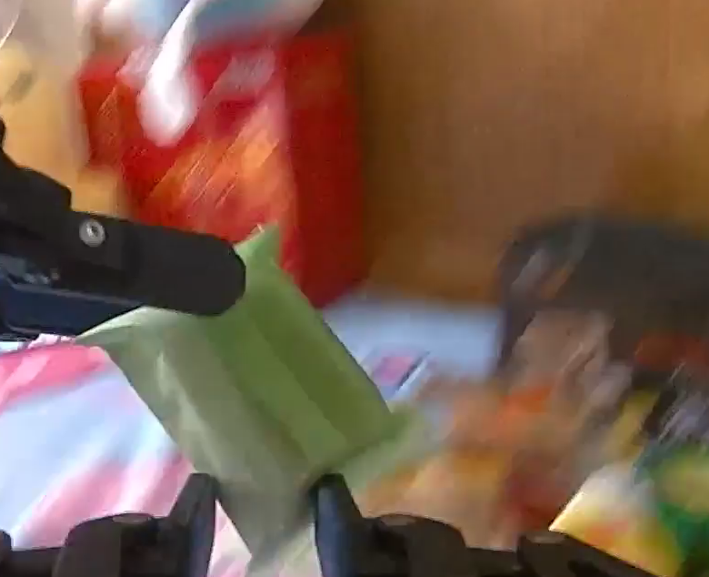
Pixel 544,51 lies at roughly 39.7cm from the camera.
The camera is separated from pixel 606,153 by 40.2cm.
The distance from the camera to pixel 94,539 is 8.1cm.
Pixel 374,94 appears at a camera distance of 47.7cm.
